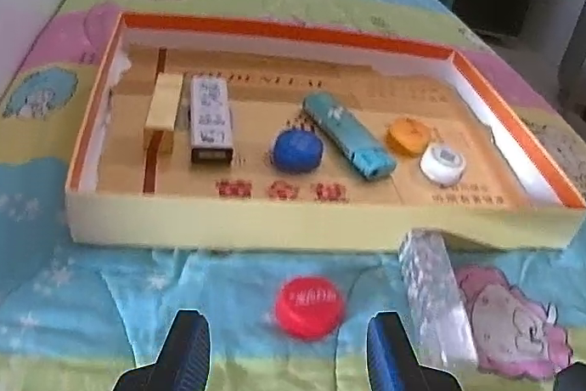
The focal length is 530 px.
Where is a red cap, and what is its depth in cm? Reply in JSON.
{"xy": [308, 311], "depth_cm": 22.7}
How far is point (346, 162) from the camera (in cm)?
33.7
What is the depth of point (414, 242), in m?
0.261
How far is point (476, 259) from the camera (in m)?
0.286
